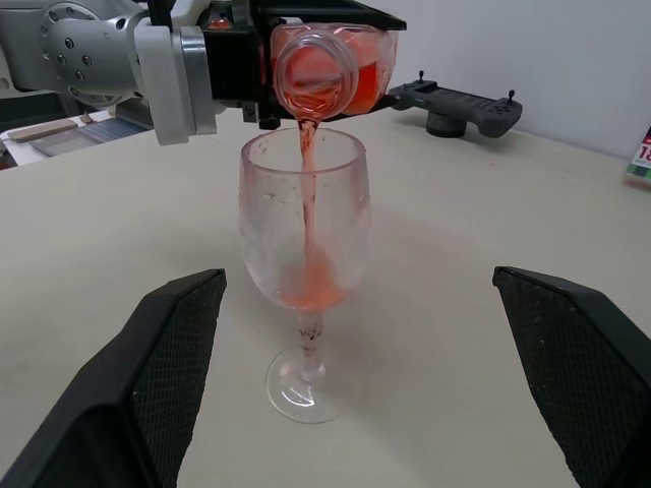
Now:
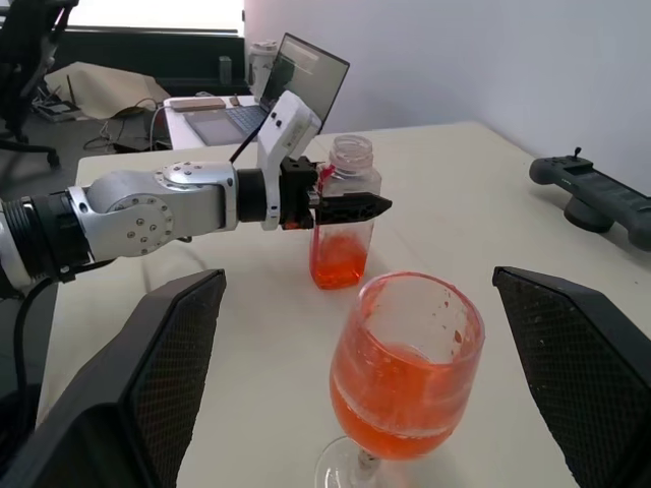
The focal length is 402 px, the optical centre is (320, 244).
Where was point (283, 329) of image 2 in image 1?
hidden
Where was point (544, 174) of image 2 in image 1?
[400, 98]
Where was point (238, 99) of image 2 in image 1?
[90, 114]
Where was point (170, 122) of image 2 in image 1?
[14, 153]
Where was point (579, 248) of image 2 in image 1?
[445, 152]
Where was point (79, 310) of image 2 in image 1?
out of view
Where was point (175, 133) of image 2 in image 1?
[22, 161]
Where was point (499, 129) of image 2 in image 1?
hidden
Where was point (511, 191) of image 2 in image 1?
[378, 124]
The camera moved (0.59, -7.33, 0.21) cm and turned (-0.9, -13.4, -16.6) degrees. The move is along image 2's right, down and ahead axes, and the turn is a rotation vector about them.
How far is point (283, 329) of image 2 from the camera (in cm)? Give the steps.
Match in image 1: hidden, so can't triangulate
Depth: about 38.2 cm
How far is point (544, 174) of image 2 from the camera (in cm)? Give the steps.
Match in image 1: (400, 98)
Lens distortion: small
Without the rotation = (400, 98) rotated by (0.9, 13.4, 16.6) degrees = (549, 123)
Disparity in y = 123 - 174 = -51 px
Pixels from centre = 123 - 244 = -121 px
Depth = (focal length * move down - pixels from centre * move ahead) / disparity = (402 * (-7.33) - (-121) * 0.21) / (-51) = (-2946.66 - (-25.41)) / (-51) = -2921.25 / (-51) = 57.3 cm
